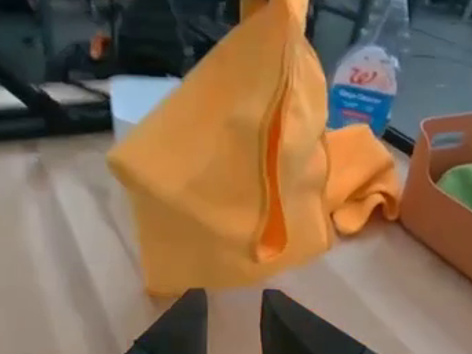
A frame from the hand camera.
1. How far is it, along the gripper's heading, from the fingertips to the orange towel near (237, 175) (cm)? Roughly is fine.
~15 centimeters.
